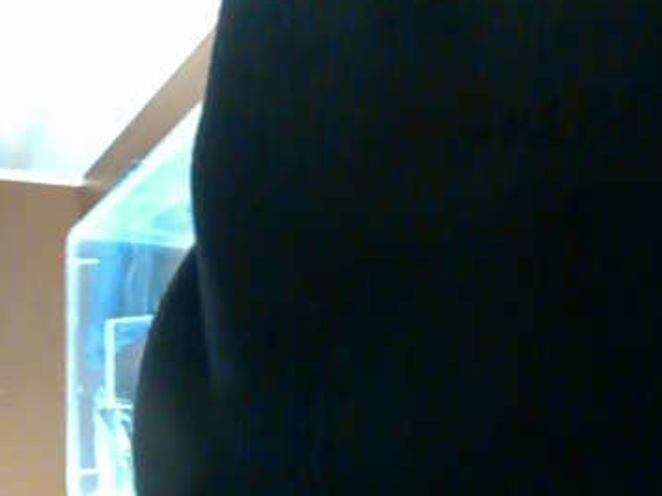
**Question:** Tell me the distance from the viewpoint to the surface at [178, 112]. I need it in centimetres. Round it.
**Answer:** 76 centimetres

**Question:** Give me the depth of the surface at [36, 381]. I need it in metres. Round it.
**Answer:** 1.08 metres

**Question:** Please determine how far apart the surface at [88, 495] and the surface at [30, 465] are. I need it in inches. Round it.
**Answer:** 25 inches

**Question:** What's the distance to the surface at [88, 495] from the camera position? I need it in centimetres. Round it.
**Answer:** 54 centimetres

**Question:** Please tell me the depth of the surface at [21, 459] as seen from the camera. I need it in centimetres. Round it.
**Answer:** 105 centimetres

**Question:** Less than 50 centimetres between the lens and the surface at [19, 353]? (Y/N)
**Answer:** N

